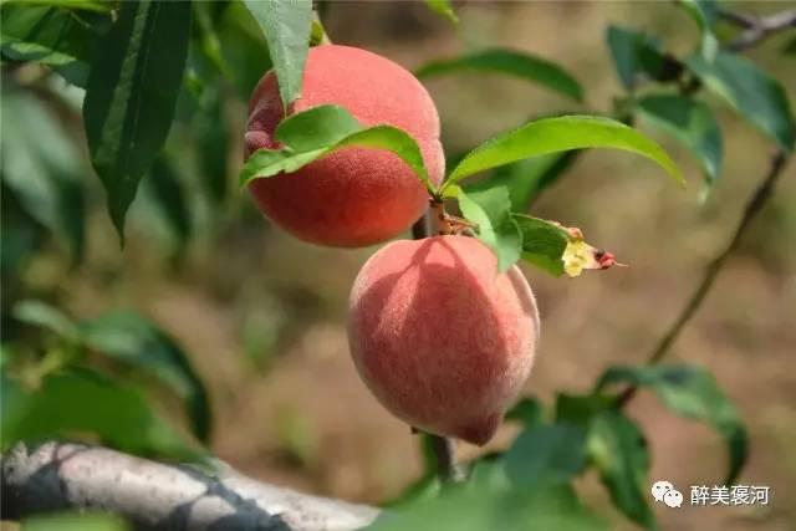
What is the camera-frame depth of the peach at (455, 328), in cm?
97.7
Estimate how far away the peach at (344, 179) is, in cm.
99.1
